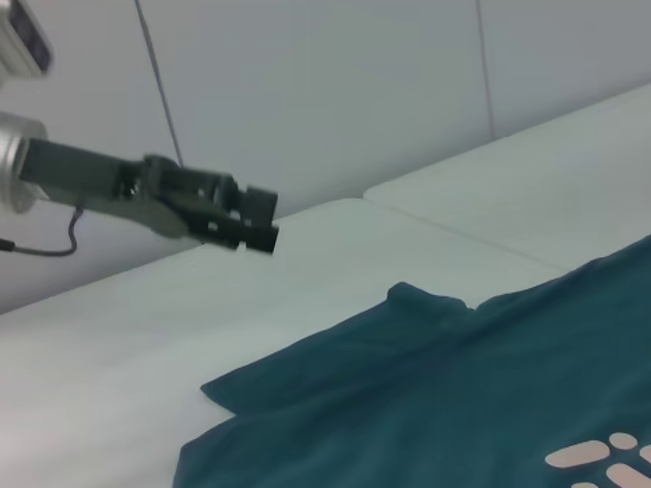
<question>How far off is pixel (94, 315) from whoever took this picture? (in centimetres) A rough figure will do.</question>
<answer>77 centimetres.</answer>
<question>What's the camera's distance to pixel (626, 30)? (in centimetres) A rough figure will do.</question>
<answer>108 centimetres.</answer>
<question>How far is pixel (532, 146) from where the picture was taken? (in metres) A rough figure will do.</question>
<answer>0.97 metres.</answer>
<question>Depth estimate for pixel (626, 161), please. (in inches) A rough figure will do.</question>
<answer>34 inches.</answer>
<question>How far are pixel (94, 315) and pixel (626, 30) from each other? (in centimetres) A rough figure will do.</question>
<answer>75 centimetres.</answer>
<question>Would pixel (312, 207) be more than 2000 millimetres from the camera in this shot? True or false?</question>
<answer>False.</answer>
